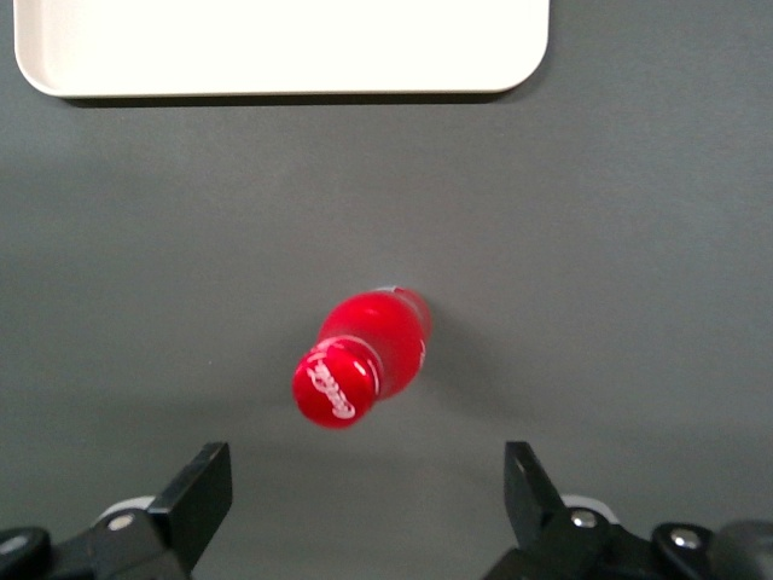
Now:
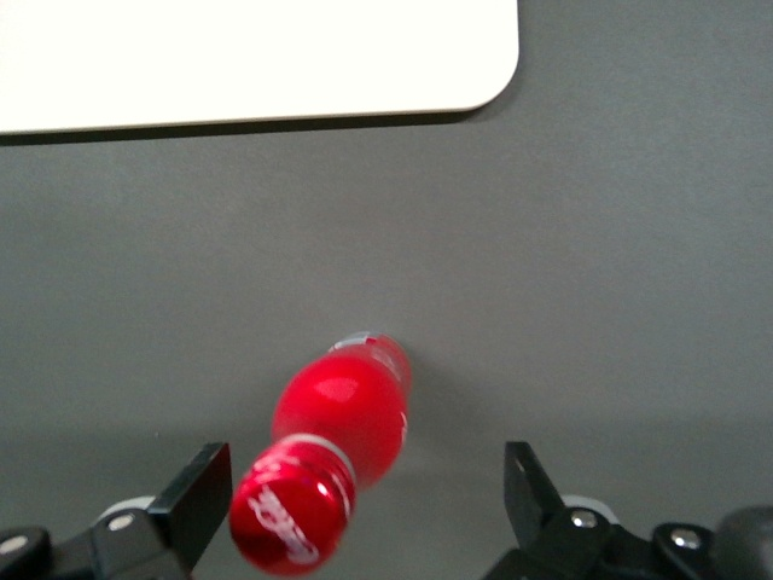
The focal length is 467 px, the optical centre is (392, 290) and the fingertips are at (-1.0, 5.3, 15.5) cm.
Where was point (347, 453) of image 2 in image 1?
[379, 354]
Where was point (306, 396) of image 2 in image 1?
[348, 316]
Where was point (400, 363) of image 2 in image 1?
[422, 309]
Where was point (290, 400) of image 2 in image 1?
[335, 319]
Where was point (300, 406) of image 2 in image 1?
[343, 322]
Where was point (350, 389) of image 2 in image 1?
[383, 313]
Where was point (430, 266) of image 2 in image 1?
[455, 231]
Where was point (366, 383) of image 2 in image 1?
[395, 312]
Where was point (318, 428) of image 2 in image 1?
[358, 334]
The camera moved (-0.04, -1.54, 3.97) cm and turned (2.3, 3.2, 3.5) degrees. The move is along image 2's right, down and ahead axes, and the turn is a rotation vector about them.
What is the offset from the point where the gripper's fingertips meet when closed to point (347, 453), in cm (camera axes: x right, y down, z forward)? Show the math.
Match in image 1: (379, 354)
Lens distortion: small
Corrected for the turn = (379, 354) rotated by (-2.3, -3.2, -3.5) degrees = (357, 375)
Parallax in y = 375 − 453 = -78 px
Pixels from centre = 375 − 290 = 85 px
Depth = (focal length × move down − pixels from centre × move ahead) ÷ parallax = (467 × (-1.54) − 85 × 3.97) ÷ (-78) = (-719.18 − 337.45) ÷ (-78) = -1056.63 ÷ (-78) = 13.5 cm
Right of the camera = (x − centre x) × depth ÷ focal length = (347 − 392) × 13.5 ÷ 467 = -1.3 cm
Down from the camera = (y − centre y) × depth ÷ focal length = (453 − 290) × 13.5 ÷ 467 = 4.7 cm
Offset = (right, down, depth) − fingertips = (-1.3, 4.7, 13.5) − (-1.0, 5.3, 15.5) = (-0.3, -0.6, -2.0) cm
Between the fingers? yes
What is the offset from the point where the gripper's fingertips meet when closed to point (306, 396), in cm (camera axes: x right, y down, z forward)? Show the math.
Match in image 1: (348, 316)
Lens distortion: small
Corrected for the turn = (348, 316) rotated by (-2.3, -3.2, -3.5) degrees = (324, 339)
Parallax in y = 339 − 396 = -57 px
Pixels from centre = 339 − 290 = 49 px
Depth = (focal length × move down − pixels from centre × move ahead) ÷ parallax = (467 × (-1.54) − 49 × 3.97) ÷ (-57) = (-719.18 − 194.53) ÷ (-57) = -913.71 ÷ (-57) = 16.0 cm
Right of the camera = (x − centre x) × depth ÷ focal length = (306 − 392) × 16.0 ÷ 467 = -2.9 cm
Down from the camera = (y − centre y) × depth ÷ focal length = (396 − 290) × 16.0 ÷ 467 = 3.6 cm
Offset = (right, down, depth) − fingertips = (-2.9, 3.6, 16.0) − (-1.0, 5.3, 15.5) = (-1.9, -1.7, 0.5) cm
Between the fingers? maybe
